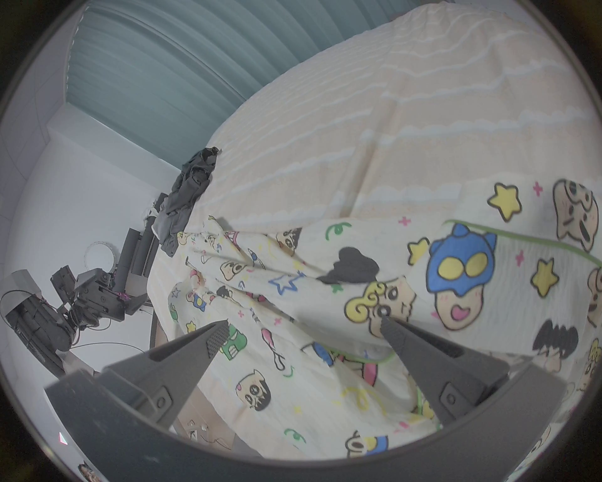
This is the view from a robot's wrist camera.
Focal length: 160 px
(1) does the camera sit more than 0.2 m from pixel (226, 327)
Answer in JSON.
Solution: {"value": false}
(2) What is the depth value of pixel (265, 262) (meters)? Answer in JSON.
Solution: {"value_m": 0.178}
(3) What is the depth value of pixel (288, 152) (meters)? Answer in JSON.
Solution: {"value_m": 0.248}
